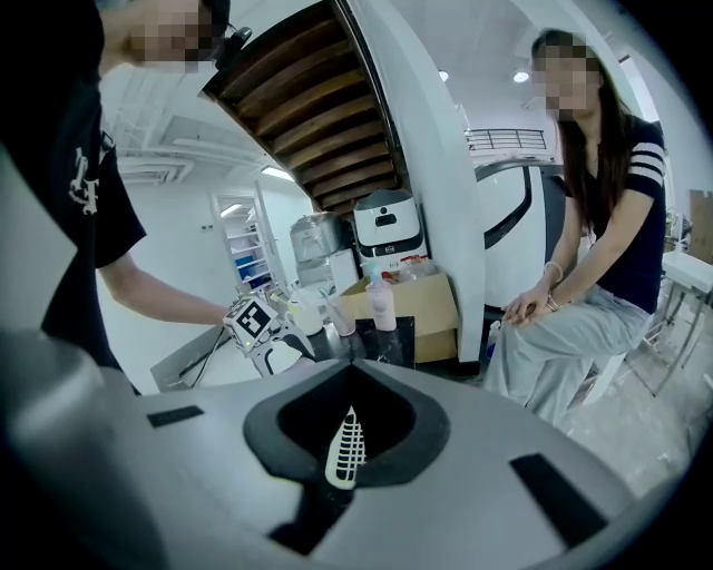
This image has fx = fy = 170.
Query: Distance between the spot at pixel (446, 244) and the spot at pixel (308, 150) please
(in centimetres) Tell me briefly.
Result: About 184.2 centimetres apart.
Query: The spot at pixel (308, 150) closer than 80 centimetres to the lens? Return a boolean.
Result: False
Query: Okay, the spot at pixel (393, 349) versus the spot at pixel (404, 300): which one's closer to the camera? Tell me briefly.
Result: Going with the spot at pixel (393, 349).
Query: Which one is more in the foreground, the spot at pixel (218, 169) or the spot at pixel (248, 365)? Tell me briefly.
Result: The spot at pixel (248, 365) is nearer.
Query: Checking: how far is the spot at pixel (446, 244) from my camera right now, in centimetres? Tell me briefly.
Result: 82.6 centimetres or so.
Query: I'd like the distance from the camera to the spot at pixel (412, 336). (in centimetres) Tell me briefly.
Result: About 39.2 centimetres.
